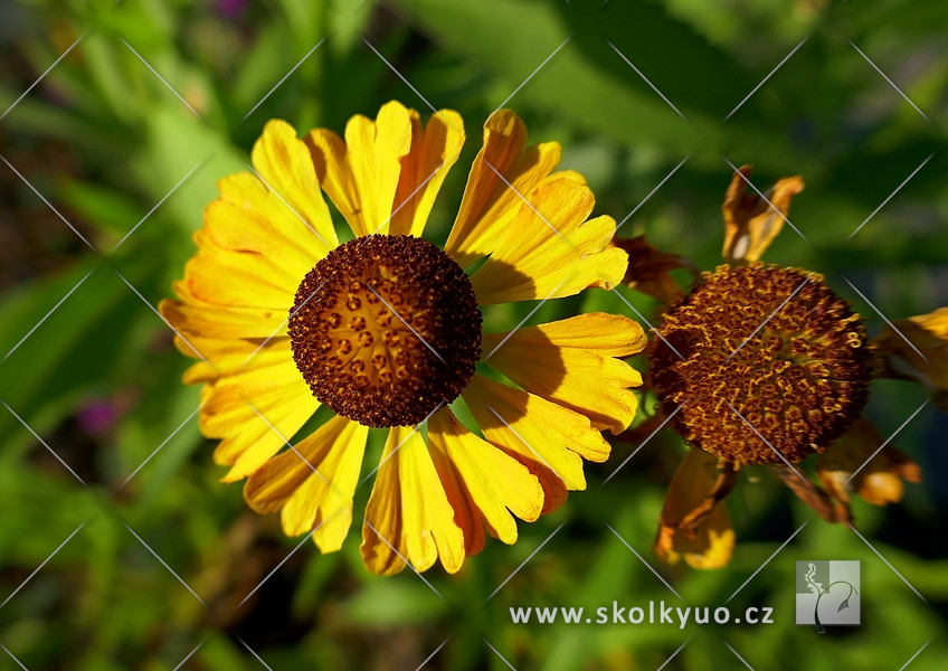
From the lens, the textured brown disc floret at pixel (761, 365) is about 9.6 centimetres away.
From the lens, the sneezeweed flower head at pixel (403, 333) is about 9.9 centimetres away.
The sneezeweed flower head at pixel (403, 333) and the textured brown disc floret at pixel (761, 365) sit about 3.3 centimetres from each other.
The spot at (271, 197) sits 11.0 centimetres from the camera.
